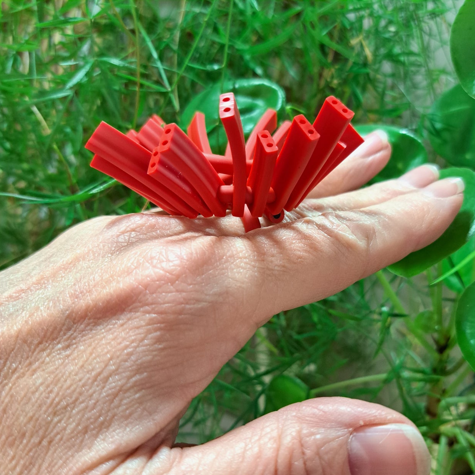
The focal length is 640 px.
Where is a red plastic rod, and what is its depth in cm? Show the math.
Location: (235, 148)
Endpoints: (228, 92), (242, 215)
Size in pixels = √((242 - 228)² + (215 - 92)²) = 124 px
Real size ≈ 2.3 cm
Distance = focal length × real size / size in pixels = 640 × 2.3 / 124 = 11.9 cm
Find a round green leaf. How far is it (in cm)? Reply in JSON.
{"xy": [454, 229], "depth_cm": 15.8}
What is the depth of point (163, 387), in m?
0.129
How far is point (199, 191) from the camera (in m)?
0.134
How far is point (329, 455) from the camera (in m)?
0.128
